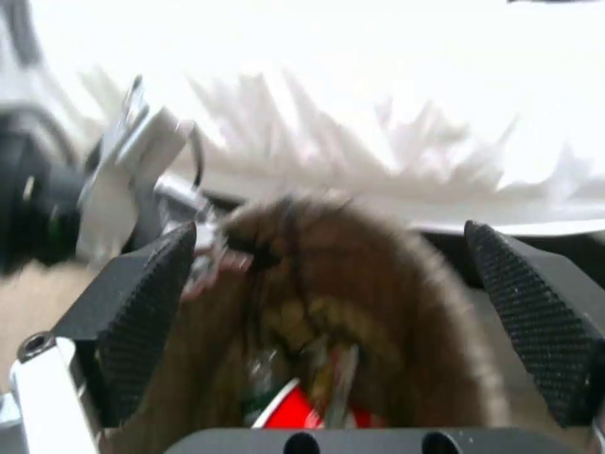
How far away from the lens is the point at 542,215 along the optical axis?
0.378m

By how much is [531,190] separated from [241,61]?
409mm

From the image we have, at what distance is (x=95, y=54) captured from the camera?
54.1 centimetres

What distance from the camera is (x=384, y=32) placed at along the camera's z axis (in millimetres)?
387

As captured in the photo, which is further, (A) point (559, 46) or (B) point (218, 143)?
(B) point (218, 143)

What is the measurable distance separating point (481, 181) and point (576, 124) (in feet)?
0.336

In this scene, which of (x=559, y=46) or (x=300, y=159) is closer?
(x=559, y=46)

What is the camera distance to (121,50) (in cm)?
51.7

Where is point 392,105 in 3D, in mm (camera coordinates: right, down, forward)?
(114, -117, 398)

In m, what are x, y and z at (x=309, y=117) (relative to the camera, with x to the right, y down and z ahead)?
(0.008, -0.117, 0.443)

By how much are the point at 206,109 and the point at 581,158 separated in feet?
1.666

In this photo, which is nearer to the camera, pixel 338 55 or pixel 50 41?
pixel 338 55

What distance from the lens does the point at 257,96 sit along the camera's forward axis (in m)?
0.465

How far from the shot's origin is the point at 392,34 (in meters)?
0.384

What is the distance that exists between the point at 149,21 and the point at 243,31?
16.9 centimetres

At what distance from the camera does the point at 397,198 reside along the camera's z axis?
443mm

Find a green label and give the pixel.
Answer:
(255,400)

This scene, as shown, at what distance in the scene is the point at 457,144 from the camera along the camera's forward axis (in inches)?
15.17
